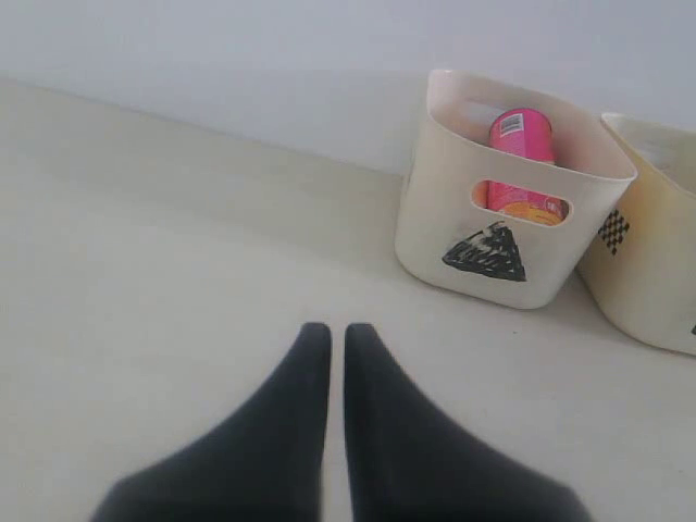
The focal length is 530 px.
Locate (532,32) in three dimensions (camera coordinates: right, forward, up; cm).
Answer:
(20.2, 58.5, 22.2)

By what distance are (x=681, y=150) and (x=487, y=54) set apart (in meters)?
0.252

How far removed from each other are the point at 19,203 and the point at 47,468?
0.863 ft

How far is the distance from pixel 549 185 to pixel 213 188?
0.324m

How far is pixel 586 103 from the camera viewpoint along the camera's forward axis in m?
0.625

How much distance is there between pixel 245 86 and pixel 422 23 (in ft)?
0.723

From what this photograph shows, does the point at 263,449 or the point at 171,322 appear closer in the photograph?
the point at 263,449

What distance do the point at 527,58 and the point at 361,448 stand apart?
1.980ft

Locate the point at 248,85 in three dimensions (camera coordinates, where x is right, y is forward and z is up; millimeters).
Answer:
(-118, 649, 183)

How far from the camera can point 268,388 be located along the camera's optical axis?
0.279ft

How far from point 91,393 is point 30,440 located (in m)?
0.040

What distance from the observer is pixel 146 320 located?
372mm

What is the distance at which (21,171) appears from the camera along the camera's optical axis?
496 mm

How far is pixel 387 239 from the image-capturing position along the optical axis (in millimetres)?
545

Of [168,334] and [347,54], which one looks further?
[347,54]

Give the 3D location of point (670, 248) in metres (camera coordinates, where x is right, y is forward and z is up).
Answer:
(0.266, 0.443, -0.010)

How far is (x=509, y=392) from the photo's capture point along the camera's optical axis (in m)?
0.395

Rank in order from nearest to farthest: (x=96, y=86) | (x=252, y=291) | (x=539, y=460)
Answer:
(x=539, y=460), (x=252, y=291), (x=96, y=86)

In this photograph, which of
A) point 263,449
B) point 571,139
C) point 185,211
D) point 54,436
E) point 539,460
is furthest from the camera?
point 571,139

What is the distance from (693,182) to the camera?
0.625 meters

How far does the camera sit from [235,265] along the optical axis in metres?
0.449

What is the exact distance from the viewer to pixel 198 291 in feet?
1.345

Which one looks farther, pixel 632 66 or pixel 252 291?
pixel 632 66
